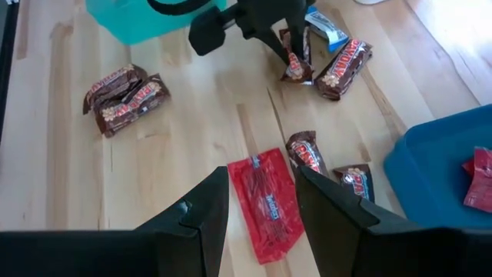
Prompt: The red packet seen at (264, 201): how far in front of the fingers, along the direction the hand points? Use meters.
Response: 0.129 meters forward.

